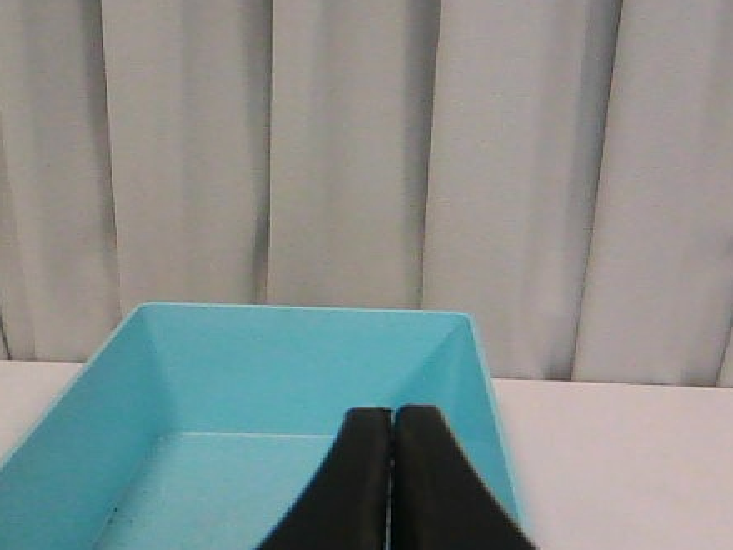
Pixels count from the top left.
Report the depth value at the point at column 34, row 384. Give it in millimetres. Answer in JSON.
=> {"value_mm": 689}
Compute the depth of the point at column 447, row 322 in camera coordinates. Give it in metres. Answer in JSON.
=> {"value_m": 0.568}
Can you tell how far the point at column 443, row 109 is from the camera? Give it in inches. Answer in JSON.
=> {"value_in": 23.8}
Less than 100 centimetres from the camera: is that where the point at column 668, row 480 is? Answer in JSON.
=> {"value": true}
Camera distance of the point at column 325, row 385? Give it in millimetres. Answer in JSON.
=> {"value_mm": 586}
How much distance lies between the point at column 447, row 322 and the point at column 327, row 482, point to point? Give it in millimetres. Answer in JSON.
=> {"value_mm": 482}
